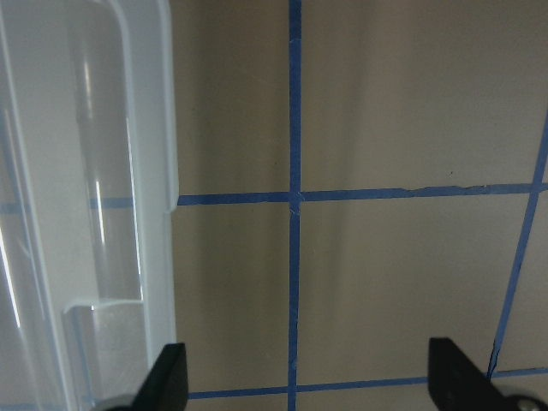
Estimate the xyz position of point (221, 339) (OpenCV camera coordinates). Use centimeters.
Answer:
(-6.2, 14.8, 42.7)

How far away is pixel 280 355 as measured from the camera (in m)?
0.442

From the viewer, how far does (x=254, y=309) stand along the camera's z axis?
41.7 centimetres

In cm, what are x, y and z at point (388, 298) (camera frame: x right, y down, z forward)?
(11.7, 10.3, 42.5)

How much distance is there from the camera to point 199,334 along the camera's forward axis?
422 millimetres

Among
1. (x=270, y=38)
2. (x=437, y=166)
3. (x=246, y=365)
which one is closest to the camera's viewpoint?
(x=270, y=38)

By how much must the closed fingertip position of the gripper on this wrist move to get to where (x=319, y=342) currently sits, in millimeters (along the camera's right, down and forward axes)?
(34, 95, 280)

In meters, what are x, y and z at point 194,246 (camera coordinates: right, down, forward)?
(-0.082, 0.042, 0.385)

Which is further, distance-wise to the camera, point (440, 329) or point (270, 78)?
point (440, 329)

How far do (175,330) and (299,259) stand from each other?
0.152m

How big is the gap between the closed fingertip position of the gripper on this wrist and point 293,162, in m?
0.225

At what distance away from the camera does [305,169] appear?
1.200 ft

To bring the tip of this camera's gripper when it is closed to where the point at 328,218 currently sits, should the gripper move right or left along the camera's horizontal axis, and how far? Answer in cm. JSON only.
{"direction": "right", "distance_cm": 3.7}

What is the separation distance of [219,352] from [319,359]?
113mm

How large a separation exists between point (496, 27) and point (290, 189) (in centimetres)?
22.4

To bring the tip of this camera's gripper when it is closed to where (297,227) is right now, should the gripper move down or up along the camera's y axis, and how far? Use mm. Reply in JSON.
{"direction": "up", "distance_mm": 36}

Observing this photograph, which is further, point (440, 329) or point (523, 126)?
point (440, 329)

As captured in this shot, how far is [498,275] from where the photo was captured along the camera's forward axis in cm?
42.7

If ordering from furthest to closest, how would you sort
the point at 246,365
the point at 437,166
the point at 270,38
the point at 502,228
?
the point at 246,365
the point at 502,228
the point at 437,166
the point at 270,38

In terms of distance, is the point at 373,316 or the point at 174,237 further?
the point at 373,316

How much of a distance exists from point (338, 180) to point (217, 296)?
0.171 metres

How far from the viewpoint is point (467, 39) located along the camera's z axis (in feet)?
1.102

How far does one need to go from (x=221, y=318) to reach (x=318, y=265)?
0.118 metres

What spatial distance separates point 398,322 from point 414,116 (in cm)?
22.6

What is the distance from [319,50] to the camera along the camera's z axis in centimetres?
33.0

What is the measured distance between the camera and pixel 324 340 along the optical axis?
43.9cm

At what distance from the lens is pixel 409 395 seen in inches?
18.89
